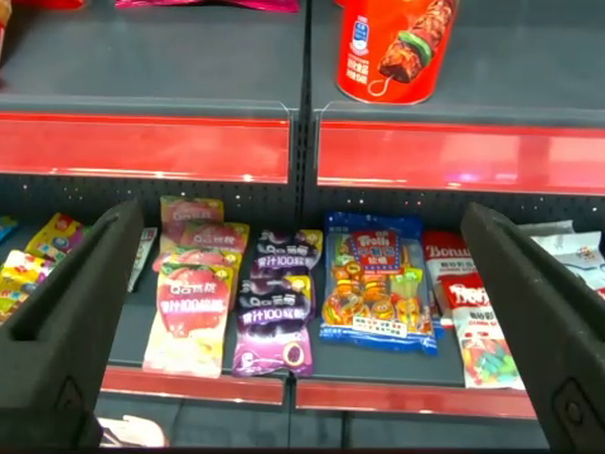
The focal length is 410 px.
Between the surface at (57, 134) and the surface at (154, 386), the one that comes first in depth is the surface at (57, 134).
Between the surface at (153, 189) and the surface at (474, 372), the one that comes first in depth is the surface at (474, 372).
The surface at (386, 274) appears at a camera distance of 630 millimeters.
